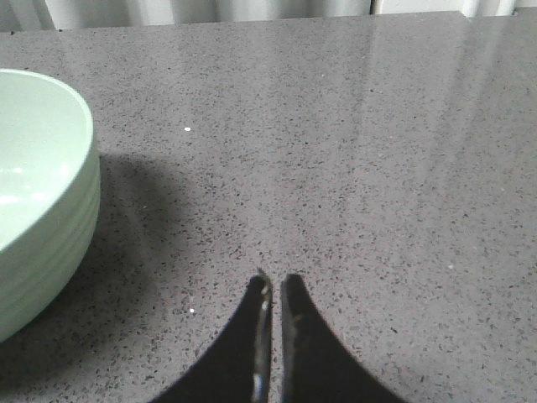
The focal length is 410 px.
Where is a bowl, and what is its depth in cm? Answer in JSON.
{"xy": [38, 193], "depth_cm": 29.6}
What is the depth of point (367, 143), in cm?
36.0
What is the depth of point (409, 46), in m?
0.492
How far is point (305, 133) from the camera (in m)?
0.373
